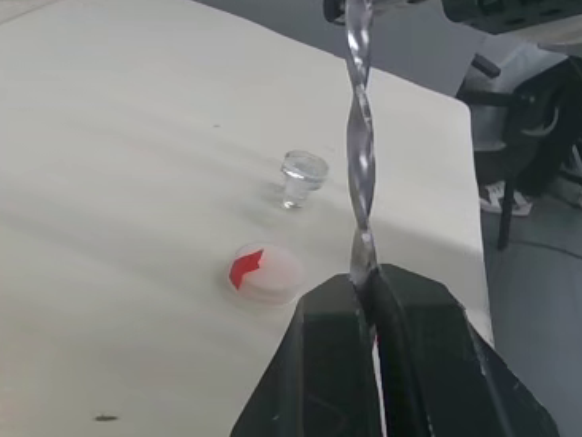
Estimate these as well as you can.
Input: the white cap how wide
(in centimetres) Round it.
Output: 4
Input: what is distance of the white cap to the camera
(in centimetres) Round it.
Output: 31
